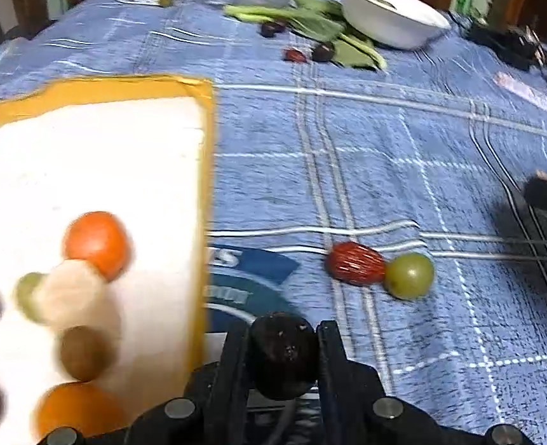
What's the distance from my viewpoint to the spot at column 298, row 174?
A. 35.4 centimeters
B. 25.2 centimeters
B
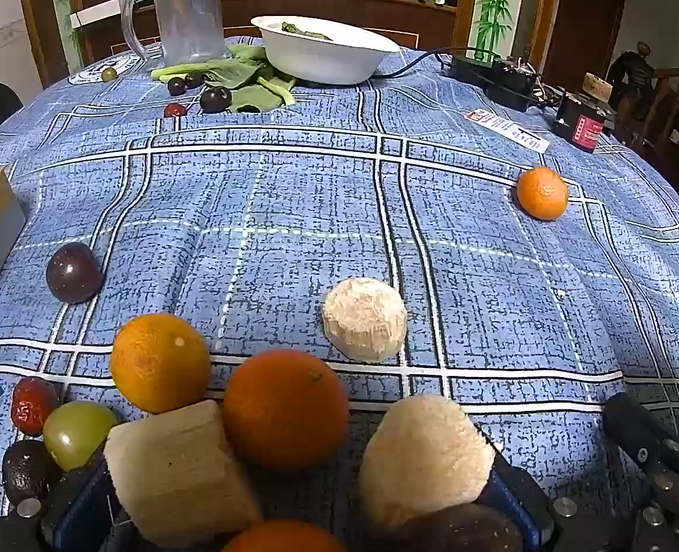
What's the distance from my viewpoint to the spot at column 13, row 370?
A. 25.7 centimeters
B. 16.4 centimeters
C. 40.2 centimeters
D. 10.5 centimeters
D
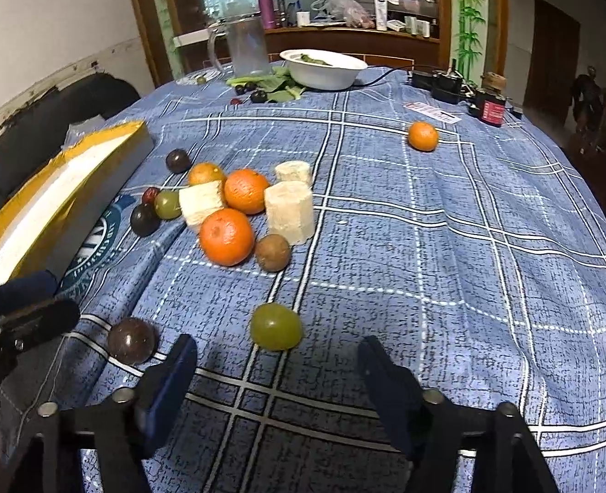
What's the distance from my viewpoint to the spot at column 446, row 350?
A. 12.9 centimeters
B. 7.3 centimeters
A
